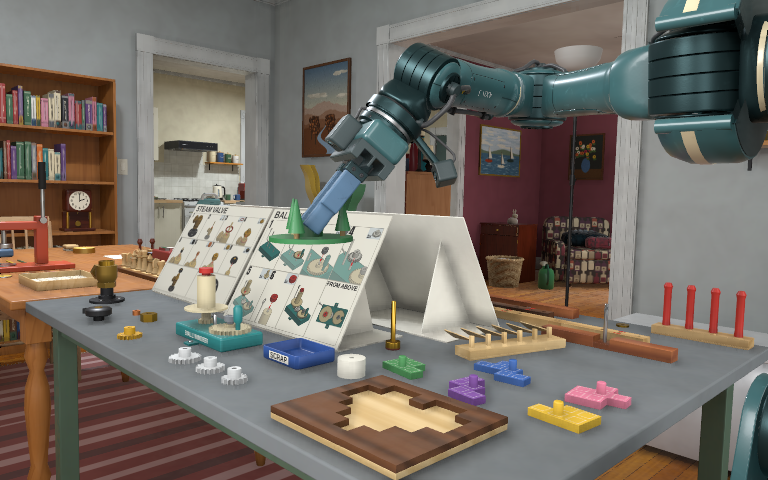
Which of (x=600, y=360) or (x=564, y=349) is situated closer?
(x=600, y=360)

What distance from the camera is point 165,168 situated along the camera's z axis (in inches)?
339.34

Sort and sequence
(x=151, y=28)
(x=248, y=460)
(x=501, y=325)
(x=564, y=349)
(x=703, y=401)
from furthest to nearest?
(x=151, y=28)
(x=248, y=460)
(x=501, y=325)
(x=564, y=349)
(x=703, y=401)

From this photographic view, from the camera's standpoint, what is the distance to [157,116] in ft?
26.741

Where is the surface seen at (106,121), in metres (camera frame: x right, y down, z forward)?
(-1.910, -0.816, 4.084)

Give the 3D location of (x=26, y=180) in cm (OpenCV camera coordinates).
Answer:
(-225.1, -37.5, 373.6)

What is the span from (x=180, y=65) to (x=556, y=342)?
26.333ft

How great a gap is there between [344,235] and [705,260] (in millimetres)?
2691

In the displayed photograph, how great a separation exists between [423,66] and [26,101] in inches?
153.52

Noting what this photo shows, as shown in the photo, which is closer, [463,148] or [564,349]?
[564,349]

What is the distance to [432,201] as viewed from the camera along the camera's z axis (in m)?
5.035

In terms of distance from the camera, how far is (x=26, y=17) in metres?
3.947

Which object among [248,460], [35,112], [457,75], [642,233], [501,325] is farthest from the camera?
[35,112]

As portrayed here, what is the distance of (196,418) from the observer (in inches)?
107.95

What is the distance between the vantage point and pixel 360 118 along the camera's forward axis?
2.166ft

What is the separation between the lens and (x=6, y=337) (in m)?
3.747

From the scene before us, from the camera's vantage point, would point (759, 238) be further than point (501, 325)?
Yes

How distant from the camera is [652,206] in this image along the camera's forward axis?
3002 millimetres

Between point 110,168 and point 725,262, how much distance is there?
381.5 cm

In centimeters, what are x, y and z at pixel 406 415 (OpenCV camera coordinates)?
(3.1, 24.0, 81.1)

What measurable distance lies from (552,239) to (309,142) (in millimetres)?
3817

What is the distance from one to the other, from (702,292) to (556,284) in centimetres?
443.9

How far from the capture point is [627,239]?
3.079 meters
